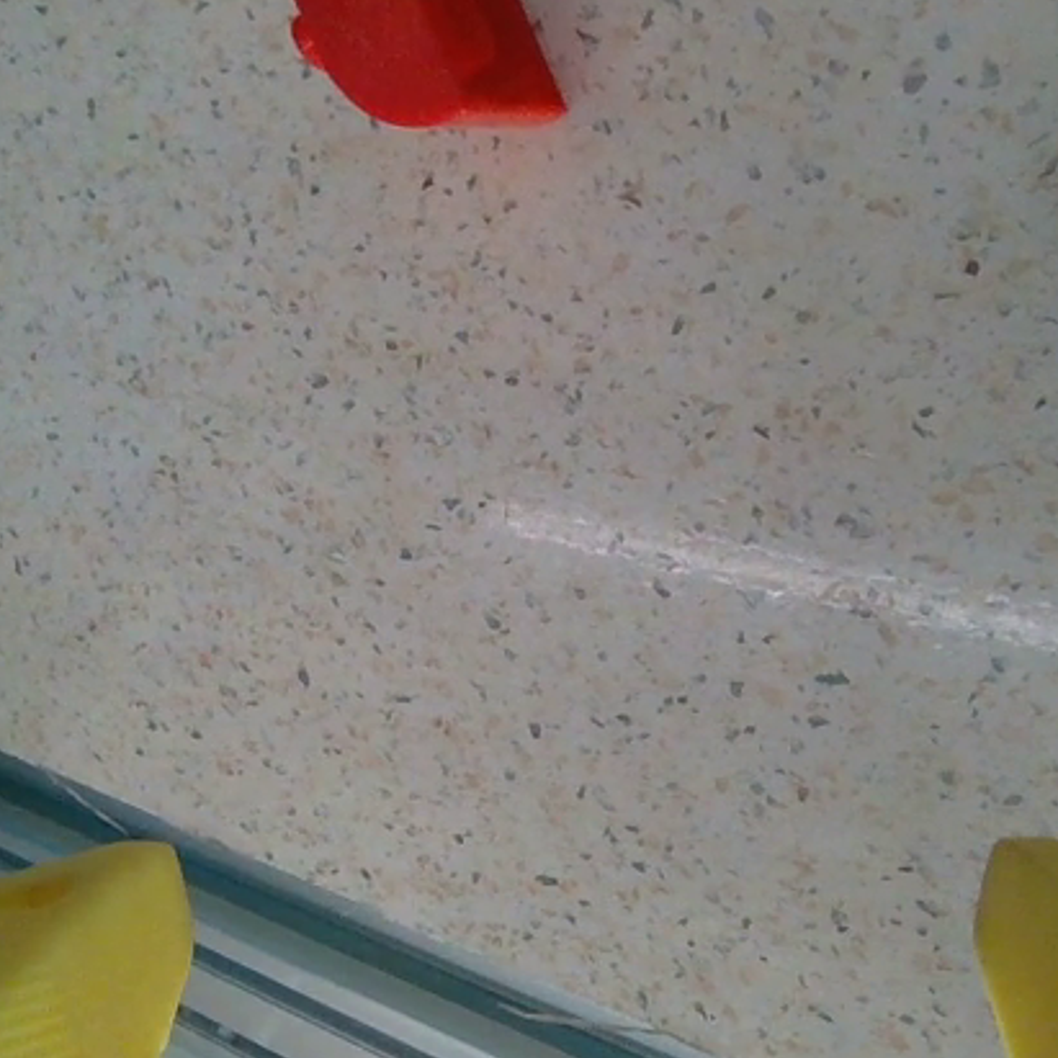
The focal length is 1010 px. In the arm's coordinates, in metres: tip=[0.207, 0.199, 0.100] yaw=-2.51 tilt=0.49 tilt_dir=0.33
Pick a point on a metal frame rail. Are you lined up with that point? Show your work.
Metal frame rail: at (292, 953)
Going straight down, the gripper lands at: (820, 570)
Error right in the picture ≈ -0.139 m
Error up in the picture ≈ -0.140 m
Picture right, in the arm's axes = (cos(yaw), sin(yaw)) = (cos(-2.51), sin(-2.51)) = (-0.807, -0.590)
Picture up, in the arm's axes = (-sin(yaw), cos(yaw)) = (0.590, -0.807)
Move = error right × picture right + error up × picture up = -0.139 × (-0.807, -0.590) + (-0.140) × (0.590, -0.807) = (0.030, 0.195) m
Target = tip + move = (0.207, 0.199) + (0.030, 0.195) = (0.237, 0.394) m
Length of the move = √(0.030² + 0.195²) = 0.197 m
Lined up (within 0.02 m)? 0.197 ≥ 0.02, so no
